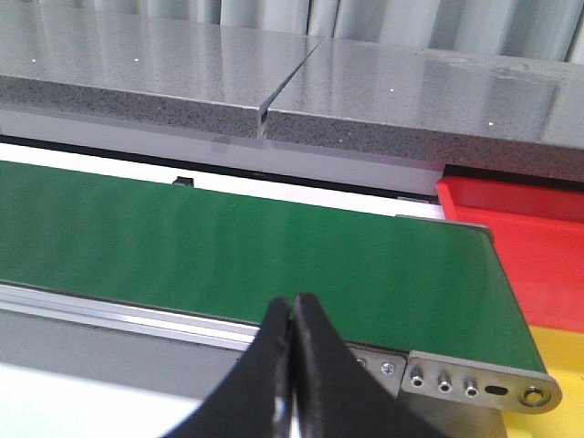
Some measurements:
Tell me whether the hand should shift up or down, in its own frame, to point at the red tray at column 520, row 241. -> Down.
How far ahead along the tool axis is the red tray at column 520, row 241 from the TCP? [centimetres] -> About 34.5 cm.
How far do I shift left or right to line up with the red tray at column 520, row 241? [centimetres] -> Right 24.2 cm.
